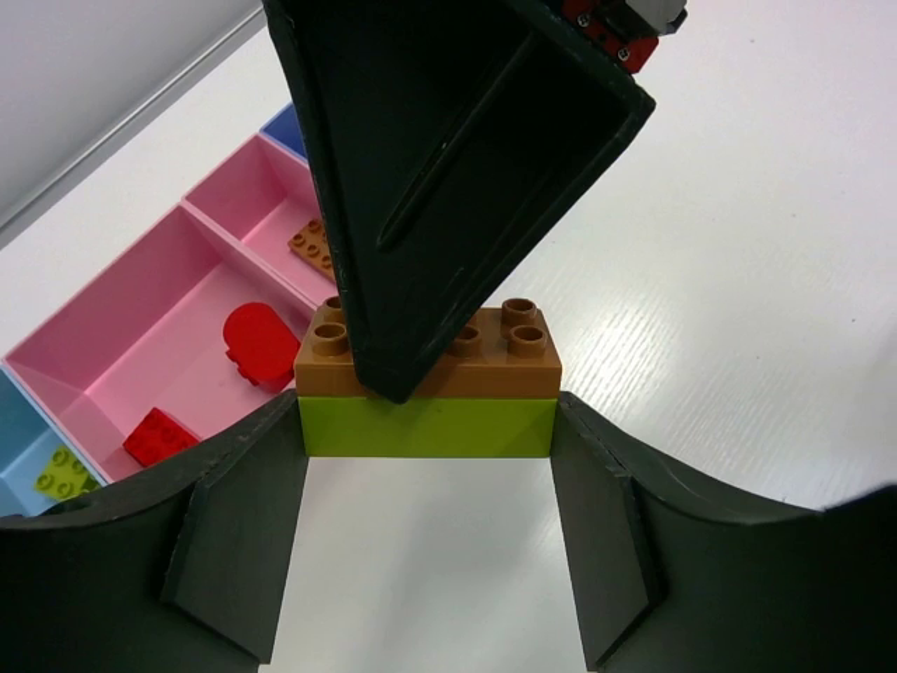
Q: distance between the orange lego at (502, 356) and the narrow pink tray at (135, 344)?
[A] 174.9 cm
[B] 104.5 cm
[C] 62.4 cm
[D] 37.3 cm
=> D
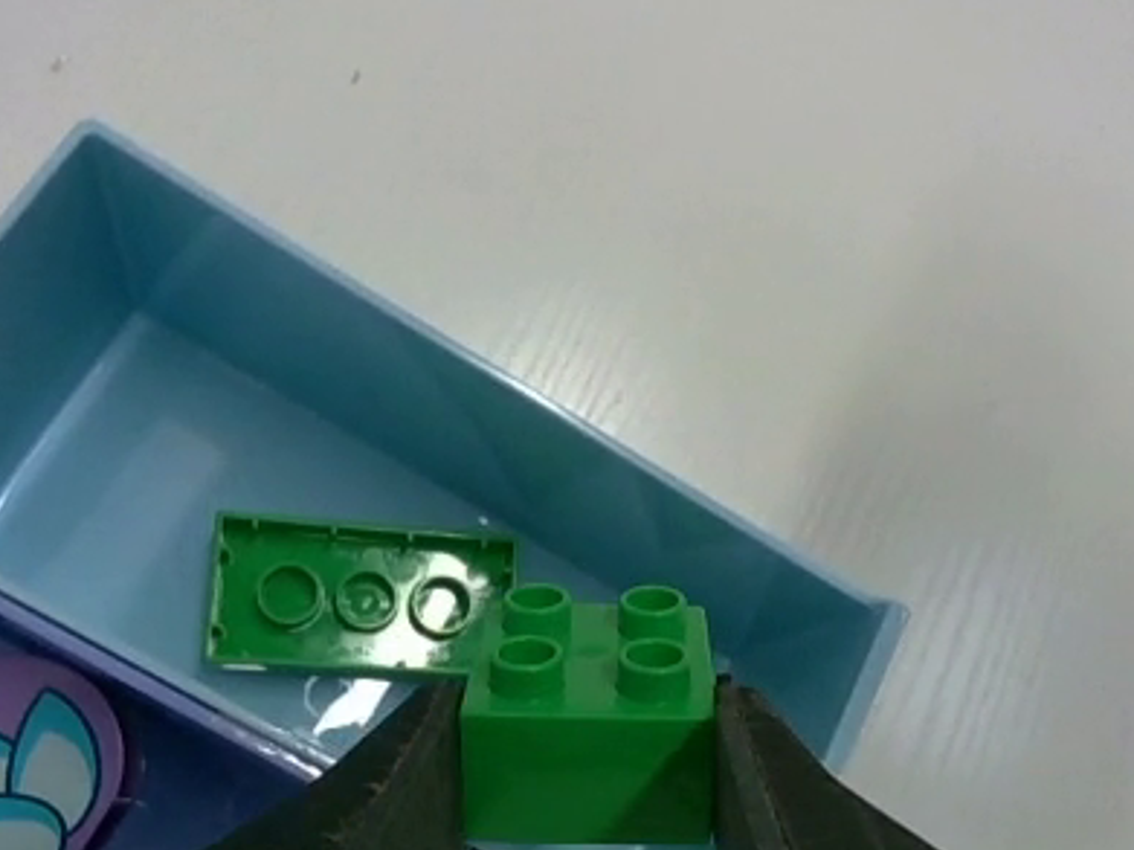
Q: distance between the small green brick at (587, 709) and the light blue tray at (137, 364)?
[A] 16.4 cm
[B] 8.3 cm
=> A
